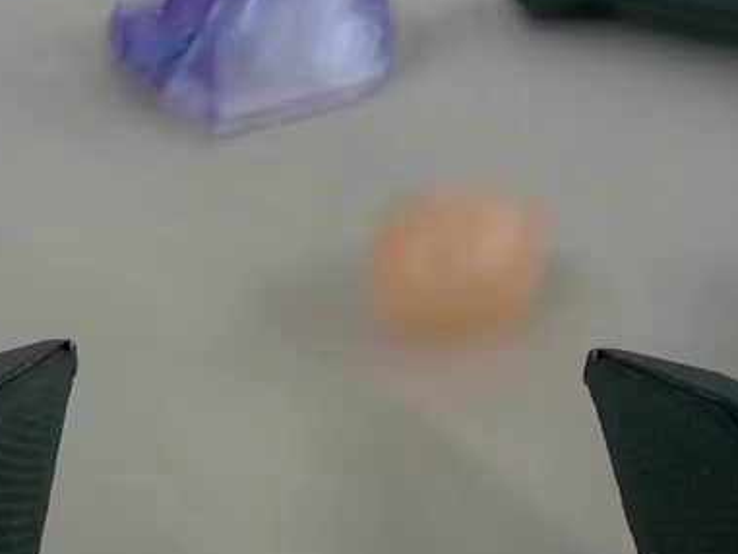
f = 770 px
Q: Estimate the distance between the camera and the point at x=696, y=535. (Unit: centimetres) Just the number.
A: 7.9
Q: Estimate the distance between the camera and the point at x=233, y=134. (Unit: centimetres) Just the number.
A: 34.5
Q: Estimate the distance between the camera and the point at x=324, y=16. (Unit: centimetres) Just the number.
A: 33.9
Q: Estimate the distance between the camera and the point at x=336, y=14. (Unit: centimetres) Just the number.
A: 34.1
Q: Estimate the distance between the camera and the point at x=200, y=33. (Unit: centimetres) Just the number.
A: 36.0
Q: Estimate the distance between the camera and the point at x=45, y=485. (Unit: centimetres) Just the number.
A: 8.4
Q: How far from the camera would you say the point at x=372, y=24 is in centimetres? Just the number.
A: 35.2
Q: If I drew a straight line from the point at x=336, y=14 to the point at x=372, y=24, how long would it be in centimetres? Just the number.
A: 1.9
